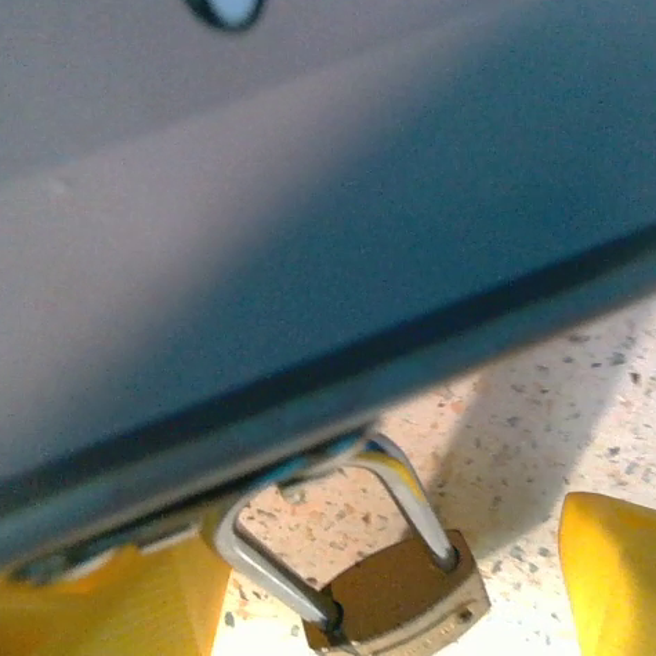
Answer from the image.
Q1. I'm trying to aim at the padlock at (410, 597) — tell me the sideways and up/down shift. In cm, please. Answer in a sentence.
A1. Translate 0.3 cm right and 0.7 cm down.

